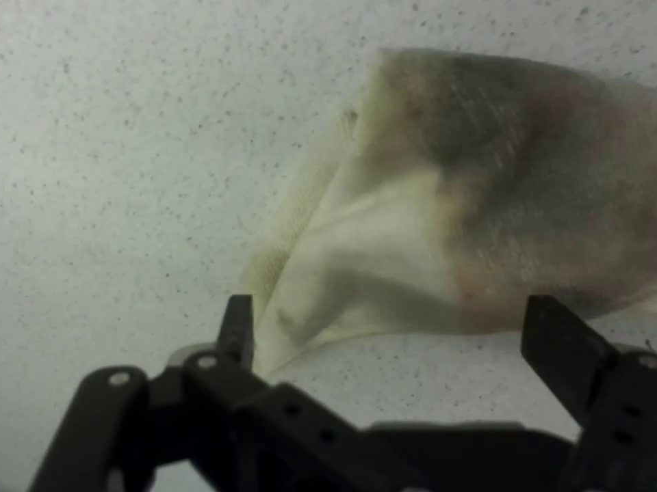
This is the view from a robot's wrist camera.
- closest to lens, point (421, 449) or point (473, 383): point (421, 449)
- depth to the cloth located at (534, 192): 18 centimetres
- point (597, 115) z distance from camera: 17 centimetres
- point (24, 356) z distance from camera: 33 centimetres
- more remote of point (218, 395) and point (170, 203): point (170, 203)
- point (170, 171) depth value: 23 centimetres
